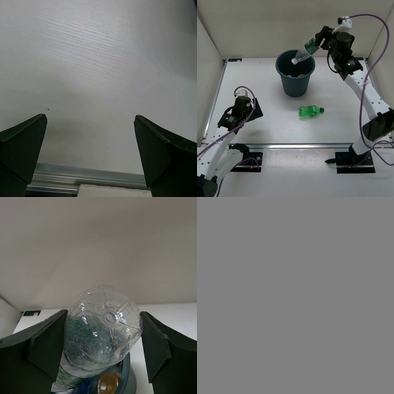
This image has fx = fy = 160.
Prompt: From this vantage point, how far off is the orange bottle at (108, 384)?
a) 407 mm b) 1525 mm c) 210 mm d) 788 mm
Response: a) 407 mm

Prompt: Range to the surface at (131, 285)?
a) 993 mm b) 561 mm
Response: b) 561 mm

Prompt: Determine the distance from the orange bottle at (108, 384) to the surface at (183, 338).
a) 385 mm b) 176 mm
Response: a) 385 mm

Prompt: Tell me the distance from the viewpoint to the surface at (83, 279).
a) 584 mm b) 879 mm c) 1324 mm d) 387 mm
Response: a) 584 mm

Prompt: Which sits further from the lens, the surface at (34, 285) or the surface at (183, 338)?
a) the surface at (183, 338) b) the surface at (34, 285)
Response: b) the surface at (34, 285)

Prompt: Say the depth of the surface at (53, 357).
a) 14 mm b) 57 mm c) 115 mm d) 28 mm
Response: c) 115 mm

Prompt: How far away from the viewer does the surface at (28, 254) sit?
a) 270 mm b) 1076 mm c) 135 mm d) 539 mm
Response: d) 539 mm

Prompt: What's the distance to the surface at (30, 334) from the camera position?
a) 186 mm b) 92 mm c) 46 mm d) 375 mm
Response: b) 92 mm

